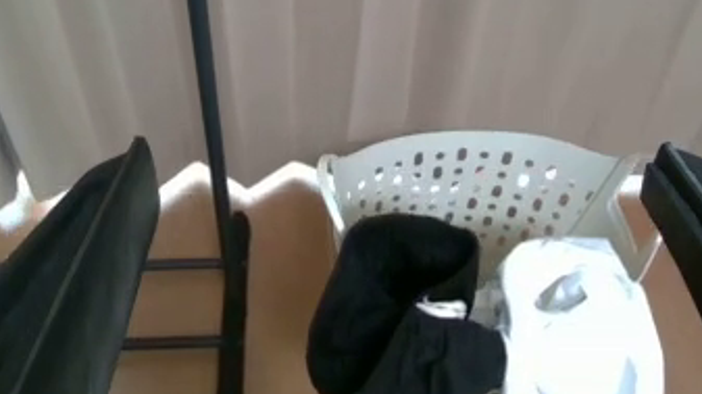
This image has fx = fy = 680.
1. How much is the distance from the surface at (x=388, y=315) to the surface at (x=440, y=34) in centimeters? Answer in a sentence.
distance from the surface at (x=388, y=315) to the surface at (x=440, y=34) is roughly 56.0 cm
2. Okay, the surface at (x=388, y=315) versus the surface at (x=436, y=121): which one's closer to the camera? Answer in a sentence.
In this photo, of the surface at (x=388, y=315) and the surface at (x=436, y=121), the one closer to the camera is the surface at (x=388, y=315).
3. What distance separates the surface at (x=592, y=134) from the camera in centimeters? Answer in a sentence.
The depth at the surface at (x=592, y=134) is 131.6 cm.
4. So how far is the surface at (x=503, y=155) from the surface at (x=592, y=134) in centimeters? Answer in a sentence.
As the crow flies, the surface at (x=503, y=155) to the surface at (x=592, y=134) is 36.9 cm.
